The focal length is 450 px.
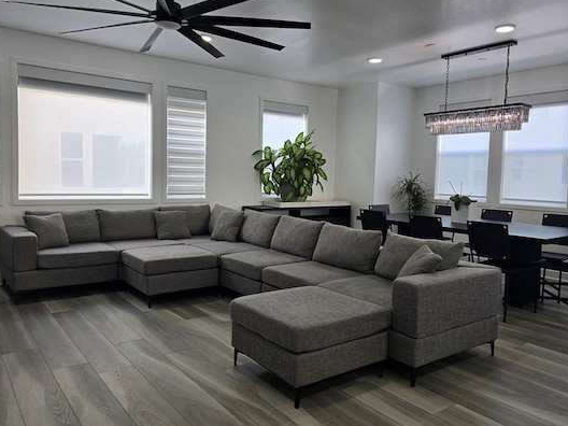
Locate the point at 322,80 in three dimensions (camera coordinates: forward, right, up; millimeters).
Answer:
(6981, 600, 2086)

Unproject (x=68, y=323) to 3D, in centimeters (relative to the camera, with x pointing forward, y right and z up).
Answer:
(393, -185, -94)

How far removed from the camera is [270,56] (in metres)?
5.62

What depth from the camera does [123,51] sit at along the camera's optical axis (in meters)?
5.61

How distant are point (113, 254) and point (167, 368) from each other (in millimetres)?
2174

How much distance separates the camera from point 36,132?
522 centimetres

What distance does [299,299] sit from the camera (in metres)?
3.05

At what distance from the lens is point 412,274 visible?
314 centimetres

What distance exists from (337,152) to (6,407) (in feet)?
20.2

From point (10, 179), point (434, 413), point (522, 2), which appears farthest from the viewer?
point (10, 179)

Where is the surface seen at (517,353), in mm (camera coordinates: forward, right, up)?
(3413, 1785, -1069)

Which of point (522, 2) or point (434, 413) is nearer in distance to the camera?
point (434, 413)

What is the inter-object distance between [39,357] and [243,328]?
1484 millimetres

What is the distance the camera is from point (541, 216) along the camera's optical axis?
595cm

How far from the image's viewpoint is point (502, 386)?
2.86 meters

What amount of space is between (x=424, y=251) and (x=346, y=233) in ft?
3.20

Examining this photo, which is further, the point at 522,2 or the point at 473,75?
the point at 473,75

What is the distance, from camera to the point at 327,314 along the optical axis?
9.08ft

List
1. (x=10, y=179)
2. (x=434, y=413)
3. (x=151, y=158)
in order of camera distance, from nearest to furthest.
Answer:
(x=434, y=413), (x=10, y=179), (x=151, y=158)

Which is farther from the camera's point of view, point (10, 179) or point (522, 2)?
point (10, 179)

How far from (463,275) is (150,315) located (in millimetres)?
2750

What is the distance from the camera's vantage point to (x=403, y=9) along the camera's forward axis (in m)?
3.87

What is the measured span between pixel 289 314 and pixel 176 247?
2.58 meters
